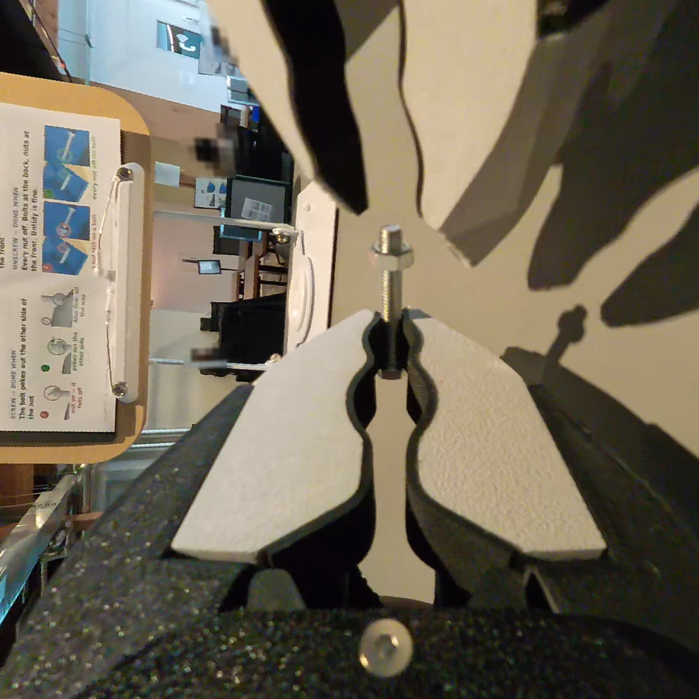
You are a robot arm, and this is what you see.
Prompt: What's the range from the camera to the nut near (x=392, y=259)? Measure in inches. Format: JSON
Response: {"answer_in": 4.1}

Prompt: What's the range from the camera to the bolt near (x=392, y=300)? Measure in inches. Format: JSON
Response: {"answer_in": 4.5}

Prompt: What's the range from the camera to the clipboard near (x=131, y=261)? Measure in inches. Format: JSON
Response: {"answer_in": 16.4}

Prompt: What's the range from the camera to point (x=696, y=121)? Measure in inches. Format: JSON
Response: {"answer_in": 3.7}

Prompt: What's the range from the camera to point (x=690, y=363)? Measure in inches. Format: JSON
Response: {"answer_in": 3.7}

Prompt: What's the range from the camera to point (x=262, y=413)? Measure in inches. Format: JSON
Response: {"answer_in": 3.6}

